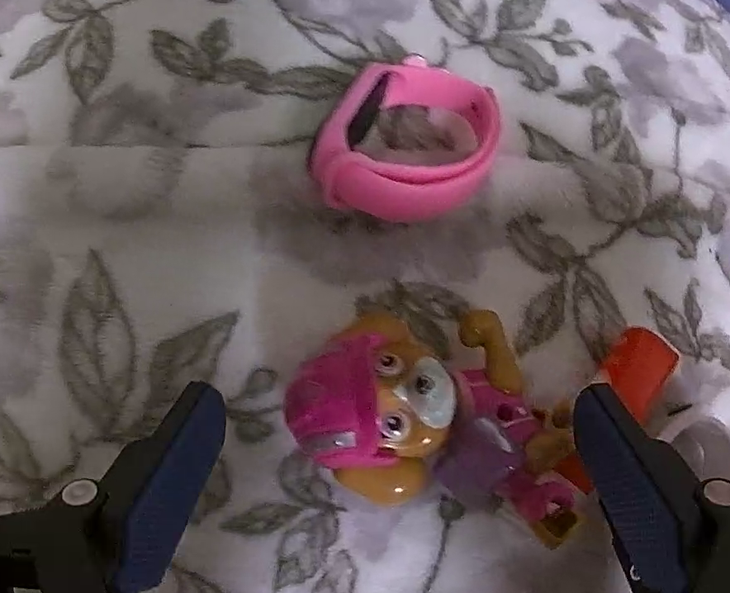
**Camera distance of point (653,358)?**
about 5.2 inches

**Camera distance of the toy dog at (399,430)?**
about 4.4 inches

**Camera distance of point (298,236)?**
about 5.9 inches

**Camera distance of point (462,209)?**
about 6.2 inches

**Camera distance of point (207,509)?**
about 5.1 inches

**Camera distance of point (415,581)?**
about 5.2 inches

